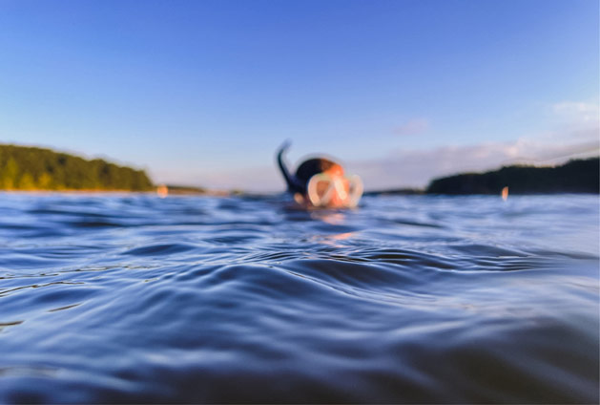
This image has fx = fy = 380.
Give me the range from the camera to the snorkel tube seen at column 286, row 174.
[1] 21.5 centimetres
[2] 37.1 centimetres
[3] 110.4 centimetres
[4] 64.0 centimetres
[3]
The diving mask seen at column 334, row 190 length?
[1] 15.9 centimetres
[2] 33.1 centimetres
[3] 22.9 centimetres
[1]
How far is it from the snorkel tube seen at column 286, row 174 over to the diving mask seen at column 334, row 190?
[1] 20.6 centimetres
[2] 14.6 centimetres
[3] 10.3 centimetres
[2]
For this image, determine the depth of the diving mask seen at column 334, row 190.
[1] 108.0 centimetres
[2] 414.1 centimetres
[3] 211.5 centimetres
[1]
